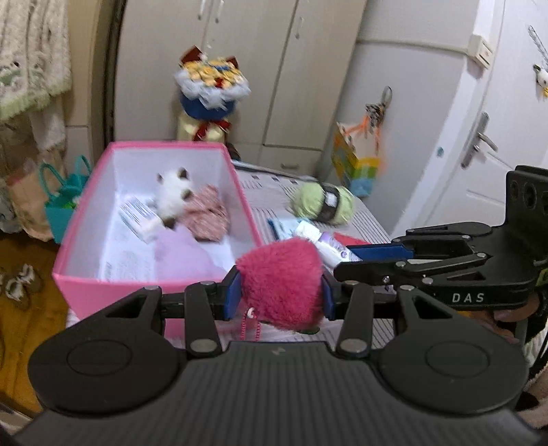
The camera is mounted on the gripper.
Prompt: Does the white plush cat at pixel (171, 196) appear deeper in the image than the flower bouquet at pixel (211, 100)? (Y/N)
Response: N

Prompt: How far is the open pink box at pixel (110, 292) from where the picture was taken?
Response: 17 centimeters

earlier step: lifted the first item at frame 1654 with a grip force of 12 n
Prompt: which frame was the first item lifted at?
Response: it was lifted at frame 1654.

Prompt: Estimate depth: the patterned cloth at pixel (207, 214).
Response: 37 centimeters

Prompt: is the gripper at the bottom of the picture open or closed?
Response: open, fingers apart

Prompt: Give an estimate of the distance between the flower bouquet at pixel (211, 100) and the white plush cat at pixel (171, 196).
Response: 49 centimeters

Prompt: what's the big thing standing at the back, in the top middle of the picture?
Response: it's a pale wardrobe.

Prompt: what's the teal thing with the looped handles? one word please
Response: bag

